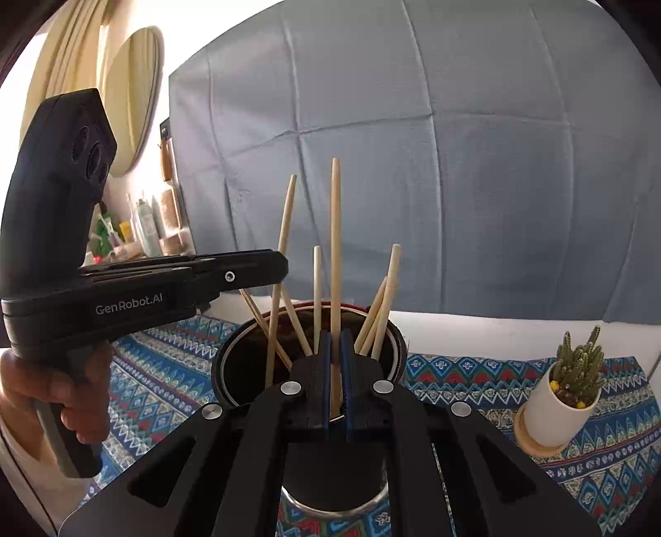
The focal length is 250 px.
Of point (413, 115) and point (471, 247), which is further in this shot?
point (471, 247)

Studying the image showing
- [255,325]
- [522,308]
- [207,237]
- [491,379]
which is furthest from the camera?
[207,237]

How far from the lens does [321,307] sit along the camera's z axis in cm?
17.5

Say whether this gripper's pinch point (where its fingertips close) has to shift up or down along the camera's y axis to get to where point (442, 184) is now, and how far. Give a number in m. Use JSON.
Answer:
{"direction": "up", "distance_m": 0.159}

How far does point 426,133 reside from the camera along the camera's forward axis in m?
0.28

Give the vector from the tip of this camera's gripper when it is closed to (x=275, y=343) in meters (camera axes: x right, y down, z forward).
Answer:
(-0.035, 0.007, 0.025)

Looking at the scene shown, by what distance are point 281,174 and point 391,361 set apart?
0.37 metres

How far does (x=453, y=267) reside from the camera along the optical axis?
34.7cm

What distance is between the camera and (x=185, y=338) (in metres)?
0.43

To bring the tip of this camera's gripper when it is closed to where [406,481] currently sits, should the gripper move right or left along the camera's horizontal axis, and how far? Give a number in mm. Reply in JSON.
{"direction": "right", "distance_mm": 16}

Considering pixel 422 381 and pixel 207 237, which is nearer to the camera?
pixel 422 381

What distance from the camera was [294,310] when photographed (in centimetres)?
17.0

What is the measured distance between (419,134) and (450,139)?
4.3 centimetres

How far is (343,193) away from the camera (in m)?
0.37

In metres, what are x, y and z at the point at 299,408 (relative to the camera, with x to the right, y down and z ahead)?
(-0.010, 0.043, 0.073)

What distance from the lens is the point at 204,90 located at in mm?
392

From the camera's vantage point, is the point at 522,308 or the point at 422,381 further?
the point at 522,308

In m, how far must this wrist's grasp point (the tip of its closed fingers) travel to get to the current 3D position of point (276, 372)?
0.06

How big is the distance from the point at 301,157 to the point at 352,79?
15.1 cm

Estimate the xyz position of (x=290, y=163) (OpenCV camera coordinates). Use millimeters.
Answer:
(-64, -182, 388)

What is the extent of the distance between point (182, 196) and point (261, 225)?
27.6 cm

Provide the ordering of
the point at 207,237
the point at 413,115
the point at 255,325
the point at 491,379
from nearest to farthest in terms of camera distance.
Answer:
1. the point at 255,325
2. the point at 491,379
3. the point at 413,115
4. the point at 207,237

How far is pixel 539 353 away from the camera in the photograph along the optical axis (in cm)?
28.7

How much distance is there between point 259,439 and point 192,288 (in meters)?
0.06

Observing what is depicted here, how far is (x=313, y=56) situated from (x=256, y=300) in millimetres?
503

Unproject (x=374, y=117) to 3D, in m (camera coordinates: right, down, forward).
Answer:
(0.062, -0.220, 0.305)

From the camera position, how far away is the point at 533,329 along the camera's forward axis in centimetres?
31.7
